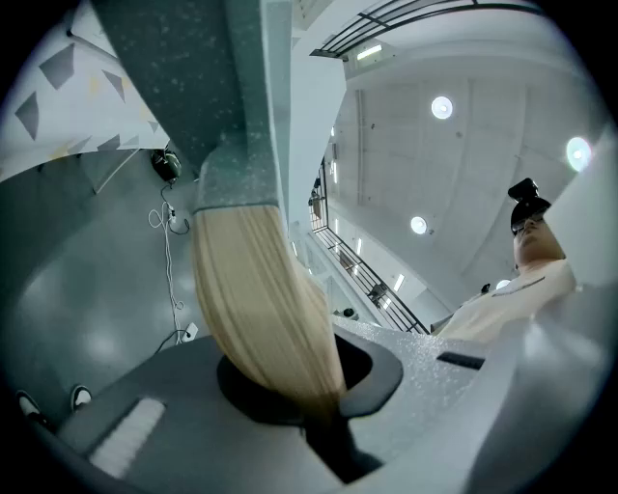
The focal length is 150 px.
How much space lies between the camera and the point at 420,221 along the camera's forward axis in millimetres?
3457

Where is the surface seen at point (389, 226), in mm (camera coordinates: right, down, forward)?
(3150, -733, 5181)

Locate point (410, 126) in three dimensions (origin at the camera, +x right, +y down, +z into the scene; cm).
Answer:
(296.7, -342.6, 298.5)

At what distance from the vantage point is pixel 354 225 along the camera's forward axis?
22.366 feet

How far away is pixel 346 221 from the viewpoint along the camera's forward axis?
719.3 cm

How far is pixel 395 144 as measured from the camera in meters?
3.70

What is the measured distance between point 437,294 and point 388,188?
13.400 ft

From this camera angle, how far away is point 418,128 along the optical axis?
2822 mm

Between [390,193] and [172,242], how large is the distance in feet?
19.28

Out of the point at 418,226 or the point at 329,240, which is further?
the point at 329,240

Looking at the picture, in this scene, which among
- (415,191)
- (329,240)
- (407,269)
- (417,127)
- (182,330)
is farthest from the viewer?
(329,240)

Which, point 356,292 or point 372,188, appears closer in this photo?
point 356,292

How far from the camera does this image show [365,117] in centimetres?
408.5

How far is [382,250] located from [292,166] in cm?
471.3

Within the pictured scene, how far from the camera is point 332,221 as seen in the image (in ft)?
25.09

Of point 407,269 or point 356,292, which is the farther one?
point 407,269

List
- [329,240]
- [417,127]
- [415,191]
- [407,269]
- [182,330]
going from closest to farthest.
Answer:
[182,330], [417,127], [415,191], [407,269], [329,240]

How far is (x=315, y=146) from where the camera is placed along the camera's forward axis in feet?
9.83

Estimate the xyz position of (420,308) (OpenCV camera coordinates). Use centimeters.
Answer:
(375.4, 211.5, 393.8)

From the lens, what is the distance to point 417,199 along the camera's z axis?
3.82 m

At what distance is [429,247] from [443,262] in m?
0.67

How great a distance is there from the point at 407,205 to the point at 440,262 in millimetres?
2130

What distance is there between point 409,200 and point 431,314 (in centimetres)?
376.7
